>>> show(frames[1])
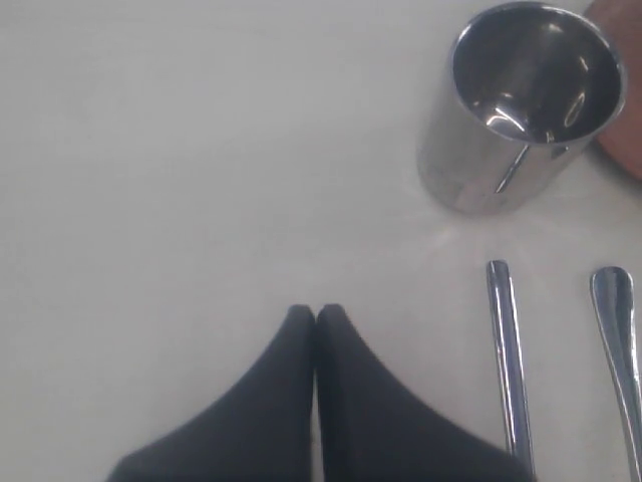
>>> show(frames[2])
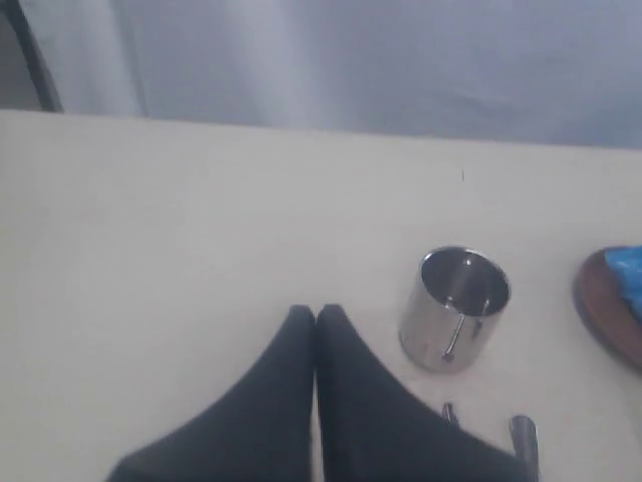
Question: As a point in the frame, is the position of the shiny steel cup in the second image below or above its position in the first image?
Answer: below

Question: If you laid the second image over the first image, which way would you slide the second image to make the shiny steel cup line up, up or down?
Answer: up

